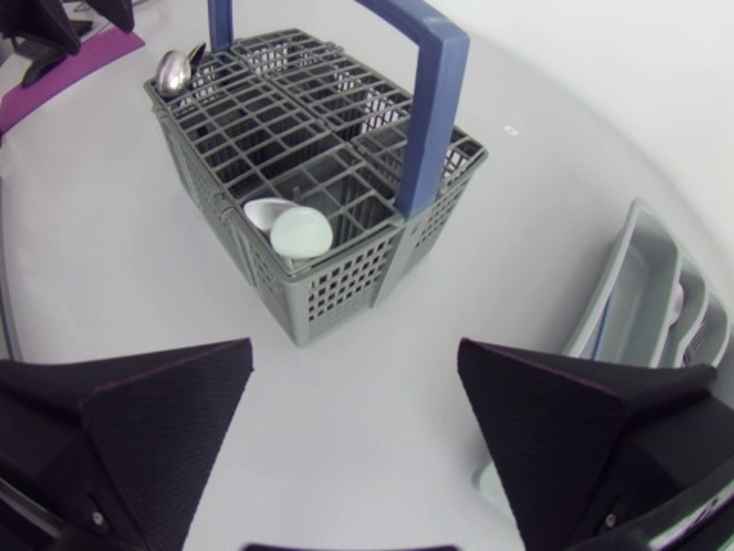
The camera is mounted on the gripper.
Please tell me the depth of the basket @ (329, 153) as seen from the camera. (Unit: millimetres) Answer: In this image, the depth of the basket @ (329, 153) is roughly 178 millimeters.
Tell me the distance between the camera and the organizer @ (644, 299). (Unit: millimetres) Answer: The organizer @ (644, 299) appears at a camera distance of 301 millimeters.
Under 56 millimeters from the camera, the pale spoon @ (298, 234)? True or false? Answer: False
Which one is less deep in the scene, the point at (184, 421) or the point at (470, 458)? Answer: Of the point at (184, 421) and the point at (470, 458), the camera is closer to the point at (184, 421).
Of the point at (528, 423) and the point at (537, 144), which is a longer way from the camera? Answer: Of the point at (528, 423) and the point at (537, 144), the one farther from the camera is the point at (537, 144).
Next: the point at (334, 414) or the point at (303, 28), which is closer to the camera? Answer: Looking at the point at (334, 414) and the point at (303, 28), what sits nearer the lens is the point at (334, 414).
The point at (196, 462) closer than 46 millimeters to the lens? True or false? Answer: False
